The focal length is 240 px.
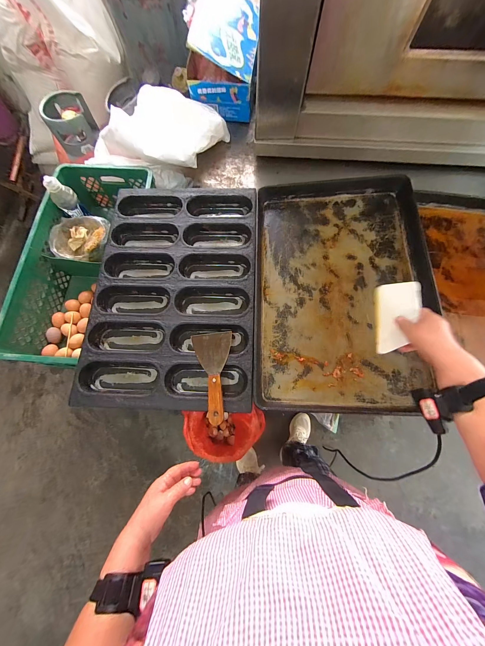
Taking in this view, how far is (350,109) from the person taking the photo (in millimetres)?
670

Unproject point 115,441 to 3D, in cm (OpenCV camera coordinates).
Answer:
(-63.3, 59.2, 117.0)

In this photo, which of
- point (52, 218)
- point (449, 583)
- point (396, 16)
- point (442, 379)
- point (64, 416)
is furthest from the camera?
point (64, 416)

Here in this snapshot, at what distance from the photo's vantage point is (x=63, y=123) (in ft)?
3.10

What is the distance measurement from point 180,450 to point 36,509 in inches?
27.02

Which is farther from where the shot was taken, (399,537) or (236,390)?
(236,390)

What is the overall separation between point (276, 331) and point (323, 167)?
0.69 meters

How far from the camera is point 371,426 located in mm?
1221

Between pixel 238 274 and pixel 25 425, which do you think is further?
pixel 25 425

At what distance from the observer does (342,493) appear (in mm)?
359

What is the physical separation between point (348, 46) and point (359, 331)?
0.67 m

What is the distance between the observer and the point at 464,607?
15.9 centimetres

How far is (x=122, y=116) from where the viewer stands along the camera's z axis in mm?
792

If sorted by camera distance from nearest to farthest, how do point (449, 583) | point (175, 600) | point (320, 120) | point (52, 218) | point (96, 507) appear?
point (449, 583) < point (175, 600) < point (320, 120) < point (52, 218) < point (96, 507)

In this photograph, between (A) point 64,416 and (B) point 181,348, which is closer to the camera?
(B) point 181,348

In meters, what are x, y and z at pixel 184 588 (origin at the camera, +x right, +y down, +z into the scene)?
(-0.055, 0.250, 0.221)

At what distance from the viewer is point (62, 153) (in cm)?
106.6

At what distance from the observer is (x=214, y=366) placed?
52.1 cm

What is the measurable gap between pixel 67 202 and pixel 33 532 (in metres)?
1.42

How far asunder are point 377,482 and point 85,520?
4.511ft

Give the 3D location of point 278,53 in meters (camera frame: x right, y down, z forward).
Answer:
(0.083, -0.633, 0.552)

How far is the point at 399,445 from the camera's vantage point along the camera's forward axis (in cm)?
121.5

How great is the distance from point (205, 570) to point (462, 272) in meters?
0.84
